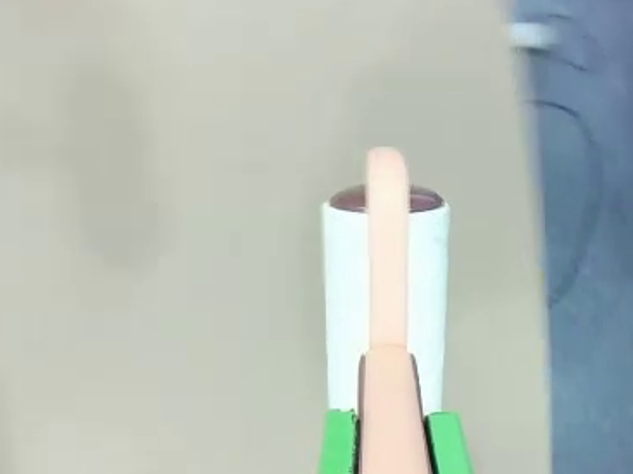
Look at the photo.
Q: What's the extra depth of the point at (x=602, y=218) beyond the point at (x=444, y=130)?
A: 91.1 centimeters.
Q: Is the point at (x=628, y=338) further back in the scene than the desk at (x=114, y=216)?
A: Yes.
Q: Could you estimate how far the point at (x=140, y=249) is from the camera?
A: 46.0 centimeters.
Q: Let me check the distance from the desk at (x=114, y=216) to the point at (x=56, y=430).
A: 17.0 centimeters.
